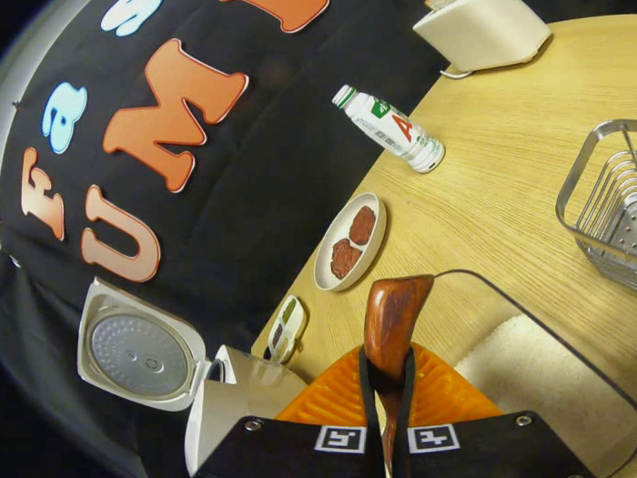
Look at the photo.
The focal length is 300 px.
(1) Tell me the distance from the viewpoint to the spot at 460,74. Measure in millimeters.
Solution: approx. 440 mm
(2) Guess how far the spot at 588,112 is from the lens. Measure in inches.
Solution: approx. 6.7 in
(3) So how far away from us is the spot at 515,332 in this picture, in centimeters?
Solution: approx. 18.1 cm
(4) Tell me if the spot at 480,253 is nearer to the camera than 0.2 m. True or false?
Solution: false
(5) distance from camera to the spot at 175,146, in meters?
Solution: approx. 0.639 m
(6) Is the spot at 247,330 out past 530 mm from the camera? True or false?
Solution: true
